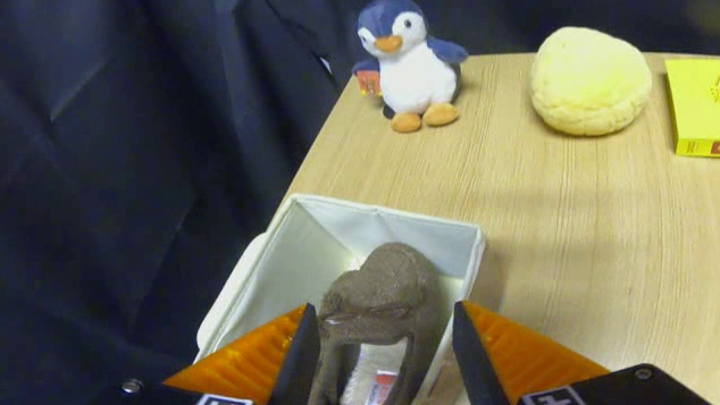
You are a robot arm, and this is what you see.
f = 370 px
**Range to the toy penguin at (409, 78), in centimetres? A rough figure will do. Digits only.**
52

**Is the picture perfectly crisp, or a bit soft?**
A bit soft

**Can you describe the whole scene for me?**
A plush penguin, a puffy pale yellow object and a bright yellow box or book sit on a light wood-grain table. Nearer the camera, a white bin holds a brown fuzzy item, with a gripper's two orange and black fingers in front of it. Dark fabric hangs on the left and behind the table.

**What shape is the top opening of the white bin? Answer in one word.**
Rectangular

